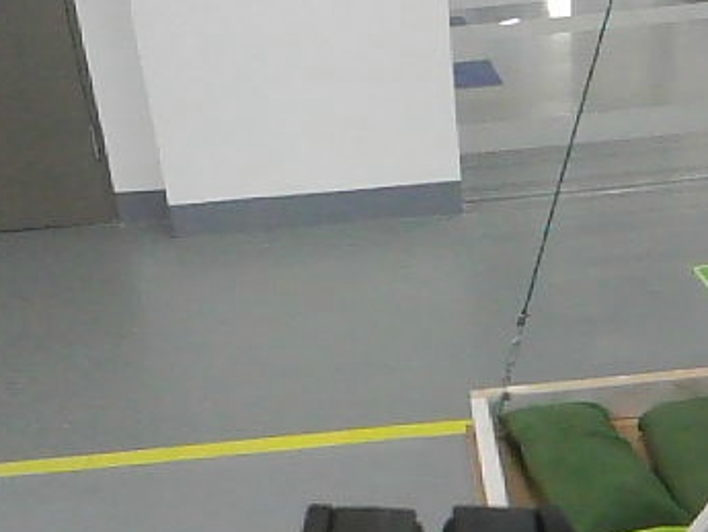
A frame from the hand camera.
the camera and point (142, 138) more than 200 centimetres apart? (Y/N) Y
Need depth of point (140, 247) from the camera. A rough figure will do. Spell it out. three hundred thirty-nine centimetres
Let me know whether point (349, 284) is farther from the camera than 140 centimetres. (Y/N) Y
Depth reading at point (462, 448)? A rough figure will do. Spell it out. one hundred ninety-three centimetres
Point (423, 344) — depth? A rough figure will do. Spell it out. two hundred forty centimetres
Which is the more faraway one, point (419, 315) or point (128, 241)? point (128, 241)
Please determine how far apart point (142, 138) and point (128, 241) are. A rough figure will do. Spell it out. thirty-nine centimetres
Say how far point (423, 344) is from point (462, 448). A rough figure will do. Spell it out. fifty-one centimetres
